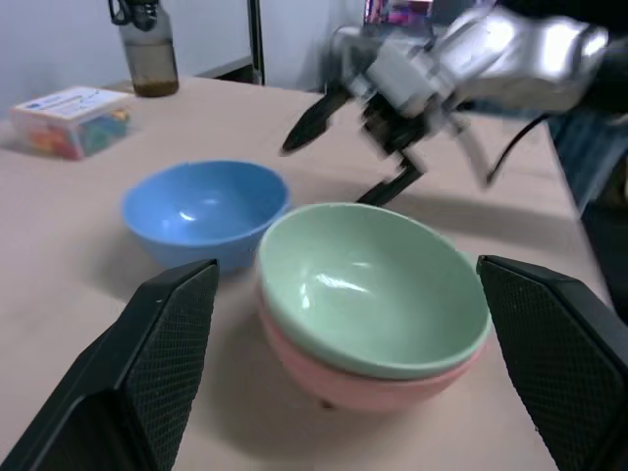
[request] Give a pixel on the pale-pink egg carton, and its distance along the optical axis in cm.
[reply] Not in frame
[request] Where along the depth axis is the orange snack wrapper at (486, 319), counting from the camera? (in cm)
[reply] No orange snack wrapper in this image
